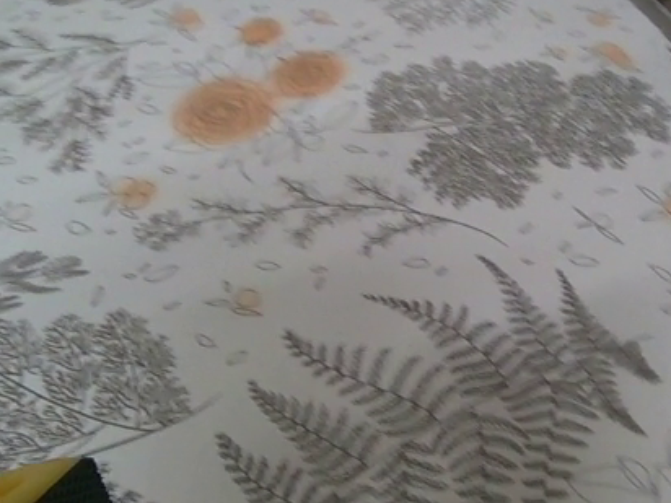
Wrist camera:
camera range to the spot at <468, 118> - 27 cm
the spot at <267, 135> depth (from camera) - 26 cm
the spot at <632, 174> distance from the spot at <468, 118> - 7 cm
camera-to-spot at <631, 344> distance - 20 cm
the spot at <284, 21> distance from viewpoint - 31 cm
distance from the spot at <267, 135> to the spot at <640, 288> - 16 cm
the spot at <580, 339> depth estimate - 20 cm
